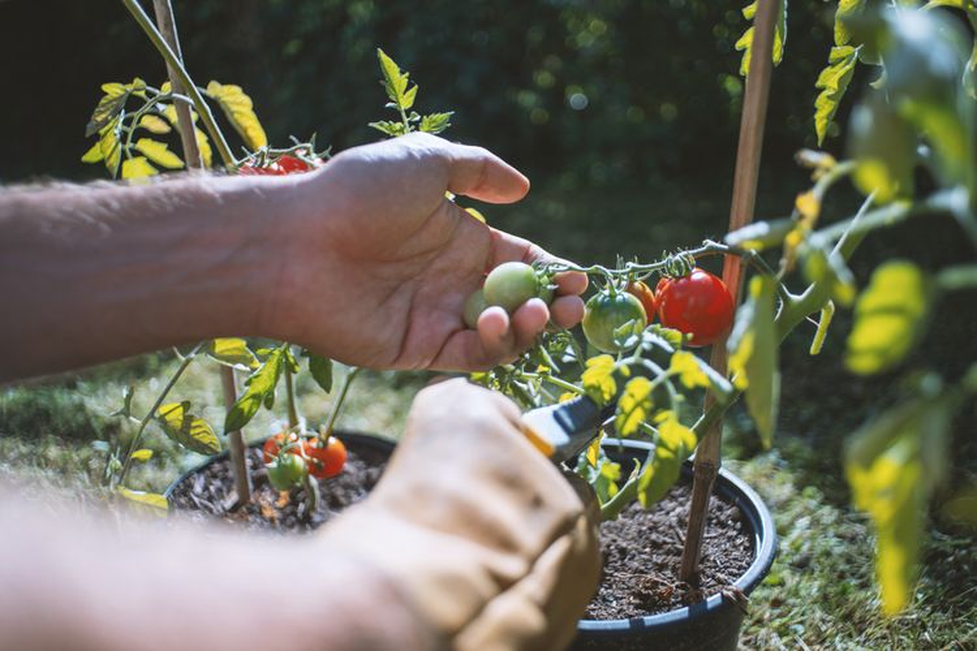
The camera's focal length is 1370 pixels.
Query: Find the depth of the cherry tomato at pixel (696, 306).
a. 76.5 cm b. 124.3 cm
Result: a. 76.5 cm
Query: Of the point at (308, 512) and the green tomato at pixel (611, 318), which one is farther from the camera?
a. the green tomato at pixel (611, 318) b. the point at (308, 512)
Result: b. the point at (308, 512)
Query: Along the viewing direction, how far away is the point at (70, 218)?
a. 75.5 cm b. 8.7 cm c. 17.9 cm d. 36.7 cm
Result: a. 75.5 cm
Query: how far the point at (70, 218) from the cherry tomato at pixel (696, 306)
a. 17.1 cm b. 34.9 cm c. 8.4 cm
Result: b. 34.9 cm
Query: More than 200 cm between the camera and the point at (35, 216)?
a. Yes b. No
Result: b. No
